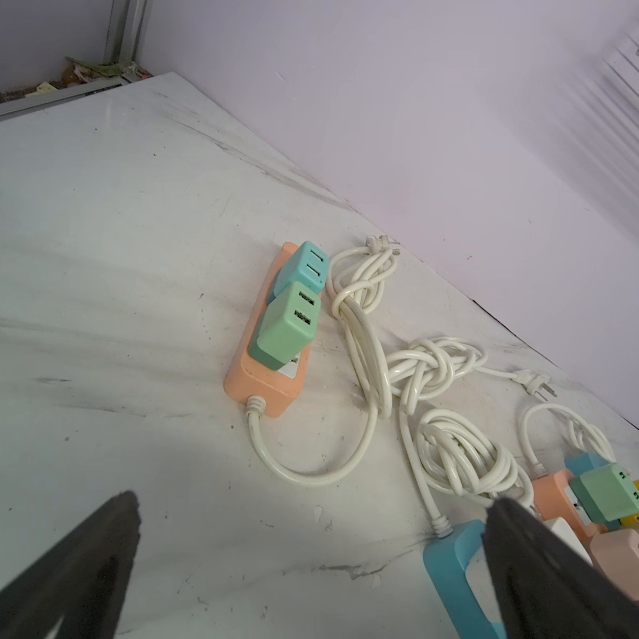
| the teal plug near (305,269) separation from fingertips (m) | 0.184 |
